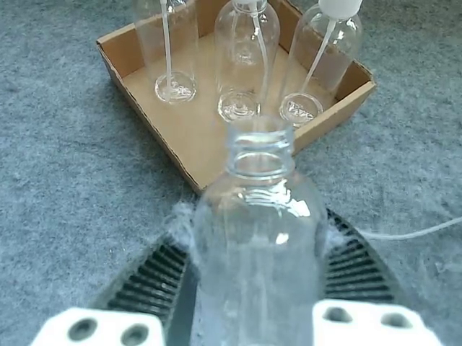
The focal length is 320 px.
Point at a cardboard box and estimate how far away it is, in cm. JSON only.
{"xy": [190, 129], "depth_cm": 26.6}
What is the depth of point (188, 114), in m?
0.27
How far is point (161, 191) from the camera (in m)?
0.24
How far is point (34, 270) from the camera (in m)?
0.21
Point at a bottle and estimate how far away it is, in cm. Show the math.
Position in the image: (326, 42)
Edges: (289, 53), (347, 68)
Span in the image = sqrt((347 - 289)^2 + (68 - 53)^2) = 60 px
Real span ≈ 3.8 cm
Distance from the camera = focal length * real span / span in the image = 320 * 3.8 / 60 = 20.3 cm
